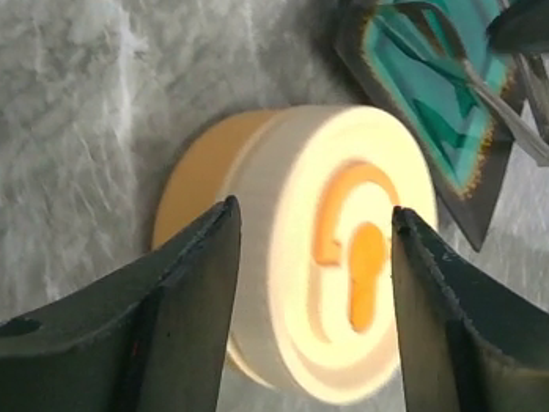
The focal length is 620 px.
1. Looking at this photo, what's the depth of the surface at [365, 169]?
approximately 24.3 cm
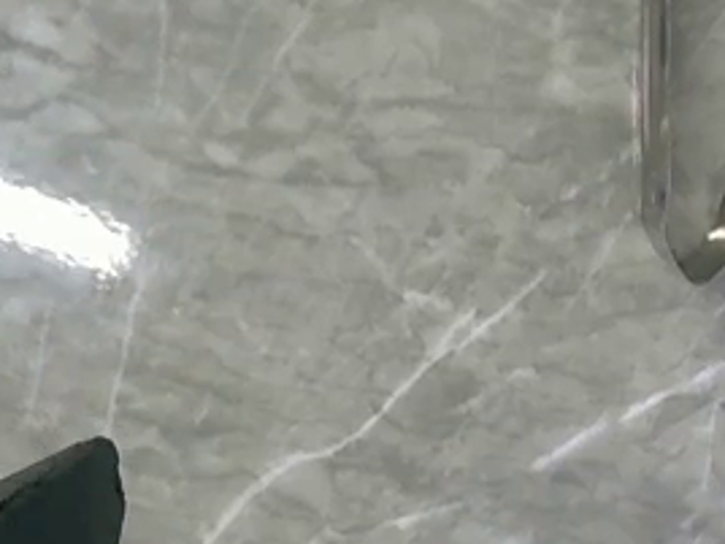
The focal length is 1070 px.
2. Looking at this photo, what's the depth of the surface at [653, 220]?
approximately 28.7 cm
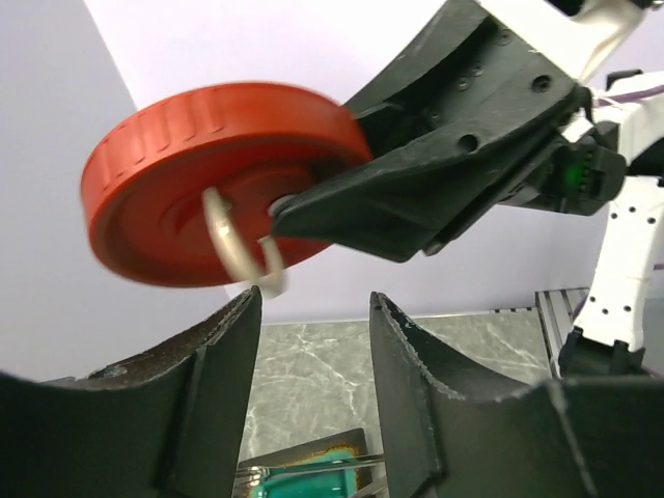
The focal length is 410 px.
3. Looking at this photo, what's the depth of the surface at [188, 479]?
approximately 7.8 cm
